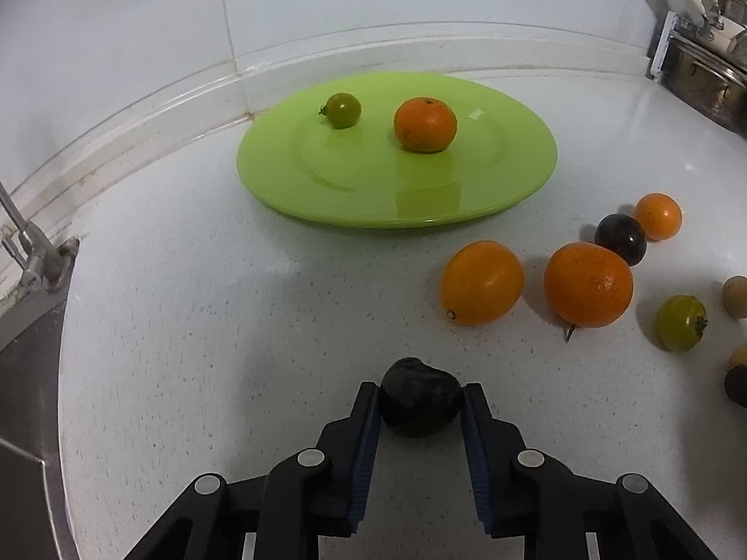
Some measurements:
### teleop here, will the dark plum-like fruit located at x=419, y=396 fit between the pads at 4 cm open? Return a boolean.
True

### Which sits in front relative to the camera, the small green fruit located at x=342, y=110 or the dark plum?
The dark plum, it seems.

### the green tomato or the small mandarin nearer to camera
The green tomato is closest.

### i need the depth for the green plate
About 18.7 cm.

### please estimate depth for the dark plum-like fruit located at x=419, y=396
Depth: 10.5 cm.

